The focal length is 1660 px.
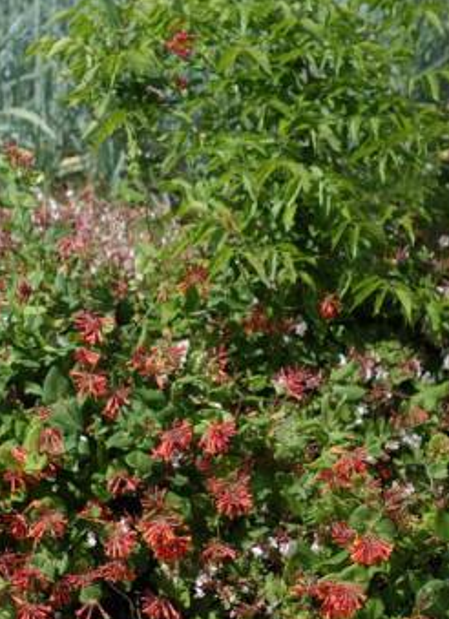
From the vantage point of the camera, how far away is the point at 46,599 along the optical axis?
108 inches

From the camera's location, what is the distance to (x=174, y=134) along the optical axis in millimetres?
3298

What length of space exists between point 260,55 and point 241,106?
223 millimetres

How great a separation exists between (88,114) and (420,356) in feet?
7.91

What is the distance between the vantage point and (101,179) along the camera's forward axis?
5.22 metres

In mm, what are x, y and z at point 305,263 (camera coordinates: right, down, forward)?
(153, -86, 3142)

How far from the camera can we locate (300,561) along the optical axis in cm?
269

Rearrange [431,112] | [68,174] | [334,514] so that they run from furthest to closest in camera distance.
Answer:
[68,174], [431,112], [334,514]

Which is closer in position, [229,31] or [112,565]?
[112,565]

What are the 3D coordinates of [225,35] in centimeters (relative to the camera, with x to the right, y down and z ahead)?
(0, -55, 333)

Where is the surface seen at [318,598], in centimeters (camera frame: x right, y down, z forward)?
(15, 46, 269)

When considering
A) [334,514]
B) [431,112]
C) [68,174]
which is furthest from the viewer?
[68,174]

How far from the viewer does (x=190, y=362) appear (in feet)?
9.67

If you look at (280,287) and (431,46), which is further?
(431,46)

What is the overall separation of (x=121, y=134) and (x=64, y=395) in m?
2.44

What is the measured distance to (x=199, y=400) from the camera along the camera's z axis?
292cm

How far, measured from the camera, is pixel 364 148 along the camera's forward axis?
10.0ft

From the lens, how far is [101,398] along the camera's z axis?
2772 millimetres

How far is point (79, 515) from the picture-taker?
8.98 feet

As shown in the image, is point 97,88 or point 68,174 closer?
point 97,88

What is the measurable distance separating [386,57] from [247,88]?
0.91 ft

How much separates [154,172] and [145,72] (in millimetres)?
625

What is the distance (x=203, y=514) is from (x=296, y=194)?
568 millimetres
